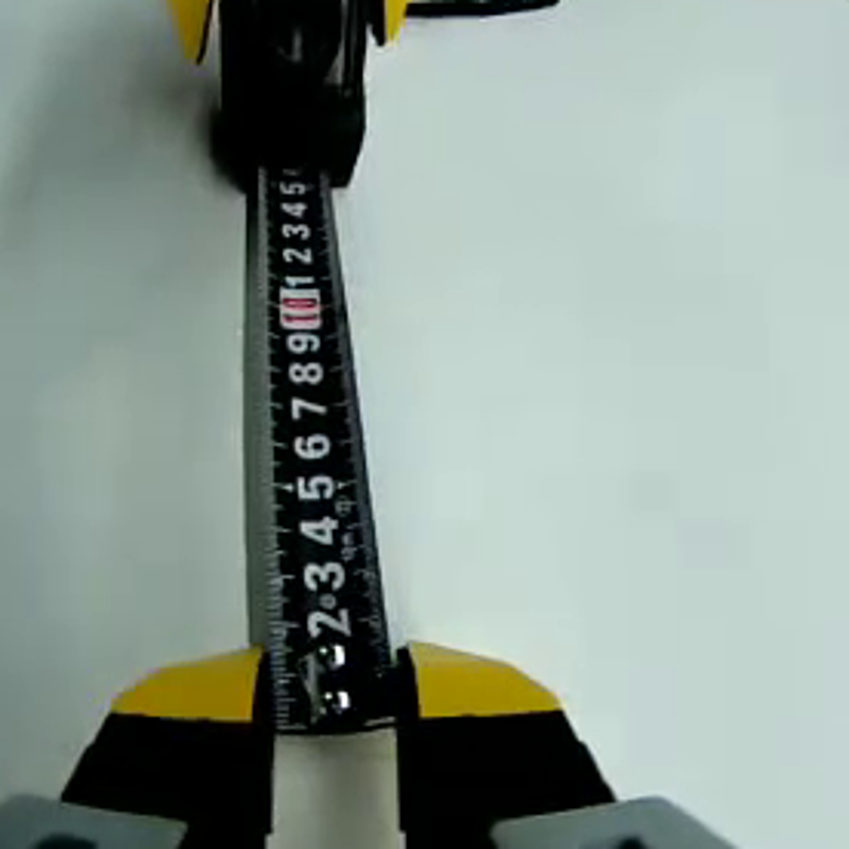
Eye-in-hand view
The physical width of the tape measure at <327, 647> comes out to 1.0 in.
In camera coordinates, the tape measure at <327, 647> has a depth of 4.6 in.
